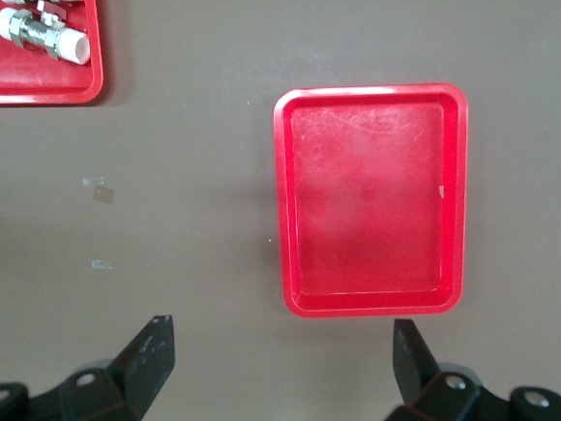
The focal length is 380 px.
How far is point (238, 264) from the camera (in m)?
0.578
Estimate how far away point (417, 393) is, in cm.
11.4
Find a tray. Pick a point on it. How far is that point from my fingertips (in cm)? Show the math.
Where the fingertips would meet: pixel (287, 326), depth ≈ 16.4 cm
Tray: pixel (370, 159), depth ≈ 54.5 cm
Ahead = object depth − fingertip depth = 54.5 − 16.4 = 38.1 cm
Right of the fingertips ≈ 9.6 cm
Down from the fingertips ≈ -10.5 cm
Distance = √(ahead² + right² + down²) = √(38.1² + 9.6² + (-10.5)²) = 40.7 cm
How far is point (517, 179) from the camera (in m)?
0.547
